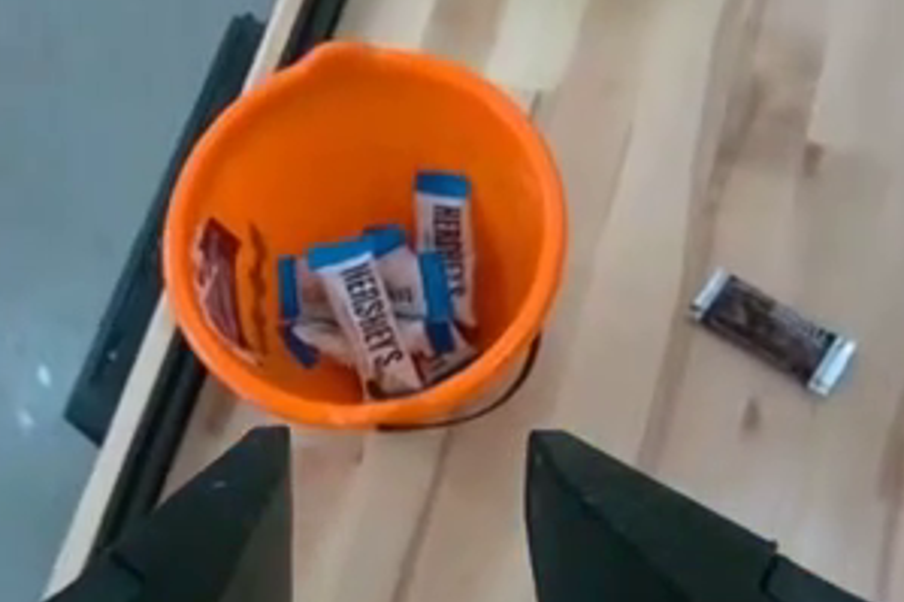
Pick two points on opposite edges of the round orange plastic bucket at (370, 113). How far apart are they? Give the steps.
Actual span ≈ 16.8 cm
Opposite edges: (176, 193), (555, 287)
Span in the image = sqrt((555 - 176)^2 + (287 - 193)^2) = 390 px
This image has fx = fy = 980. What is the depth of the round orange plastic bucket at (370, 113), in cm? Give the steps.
Distance = focal length * actual span / span in the image = 980 * 16.8 / 390 = 42.2 cm
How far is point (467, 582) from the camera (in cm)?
48.7
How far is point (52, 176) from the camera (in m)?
1.609
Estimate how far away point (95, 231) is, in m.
1.560
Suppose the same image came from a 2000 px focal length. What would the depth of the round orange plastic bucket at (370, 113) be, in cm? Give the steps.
Distance = focal length * actual span / span in the image = 2000 * 16.8 / 390 = 86.2 cm
